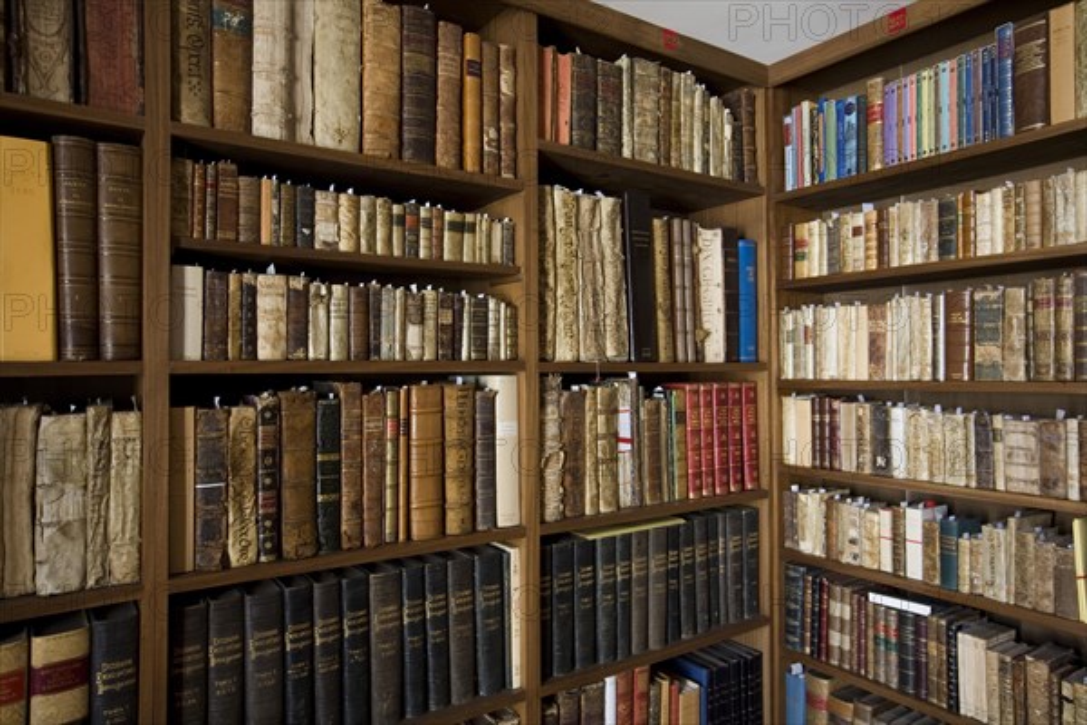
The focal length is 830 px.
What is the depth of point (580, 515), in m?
1.914
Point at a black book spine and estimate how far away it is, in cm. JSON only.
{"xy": [640, 276], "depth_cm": 199.6}
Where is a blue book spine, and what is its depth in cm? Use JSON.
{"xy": [749, 303], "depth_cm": 221.7}
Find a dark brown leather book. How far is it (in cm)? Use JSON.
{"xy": [76, 247], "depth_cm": 139.3}
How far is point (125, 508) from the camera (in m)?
1.431
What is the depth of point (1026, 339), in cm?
173.0
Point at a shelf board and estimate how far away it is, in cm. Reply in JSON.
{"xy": [339, 559], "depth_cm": 160.7}
